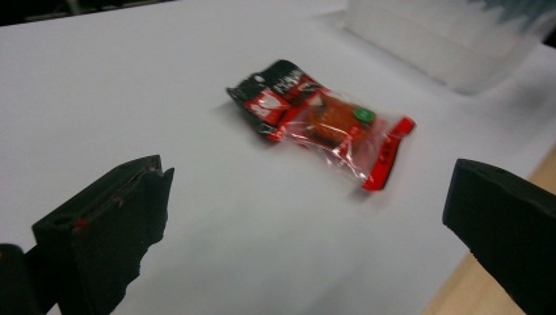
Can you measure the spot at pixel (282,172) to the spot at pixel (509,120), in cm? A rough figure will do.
Around 26 centimetres

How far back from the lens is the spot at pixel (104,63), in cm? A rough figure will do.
Around 31 centimetres

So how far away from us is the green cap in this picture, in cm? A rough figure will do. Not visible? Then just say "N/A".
N/A

